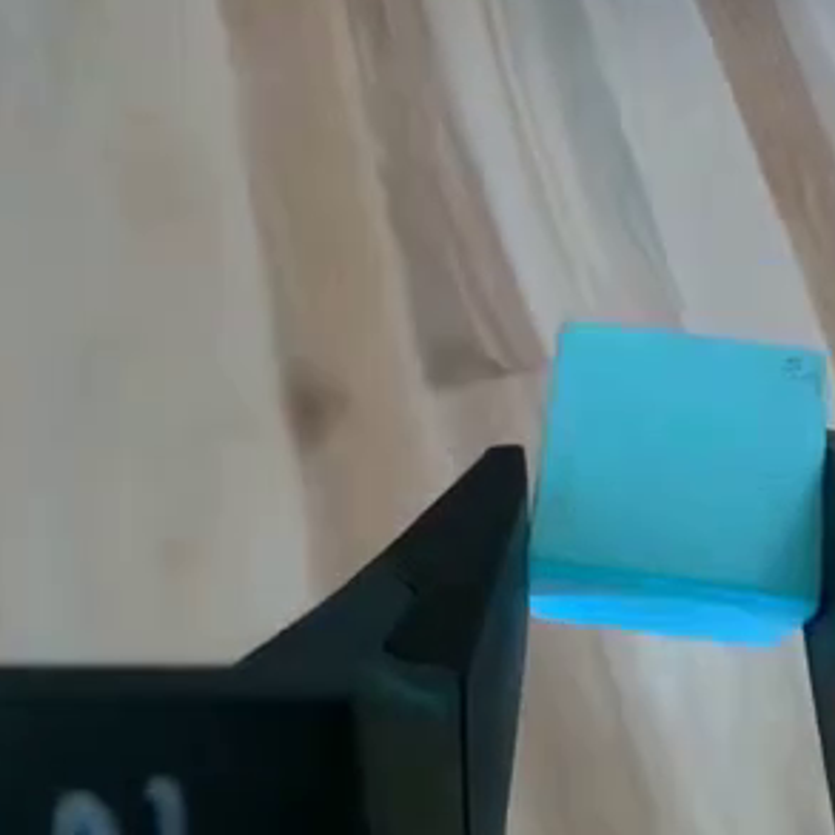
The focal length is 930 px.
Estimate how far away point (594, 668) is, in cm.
26.4
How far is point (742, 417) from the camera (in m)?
0.096
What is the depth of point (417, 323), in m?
0.299
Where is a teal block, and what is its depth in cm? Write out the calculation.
Pixel: (685, 434)
Endpoints: (544, 470), (819, 499)
Size in pixels = √((819 − 544)² + (499 − 470)²) = 277 px
Physical size ≈ 2.7 cm
Distance = focal length × physical size / size in pixels = 930 × 2.7 / 277 = 9.1 cm
